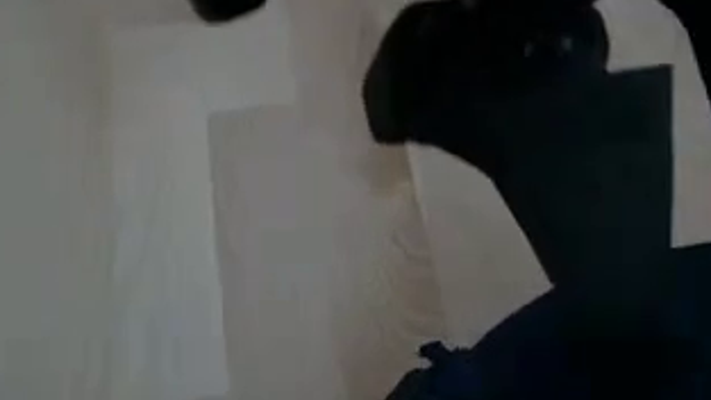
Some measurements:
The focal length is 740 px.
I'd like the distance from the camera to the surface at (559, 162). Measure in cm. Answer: It's 15.4 cm away.
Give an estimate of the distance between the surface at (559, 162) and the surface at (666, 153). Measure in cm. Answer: Looks like 2.3 cm.
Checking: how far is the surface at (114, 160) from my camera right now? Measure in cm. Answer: That's 32.8 cm.
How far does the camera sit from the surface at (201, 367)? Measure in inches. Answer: Depth: 10.8 in.
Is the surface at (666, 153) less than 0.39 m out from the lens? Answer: Yes.
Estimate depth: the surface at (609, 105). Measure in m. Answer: I'd estimate 0.157 m.
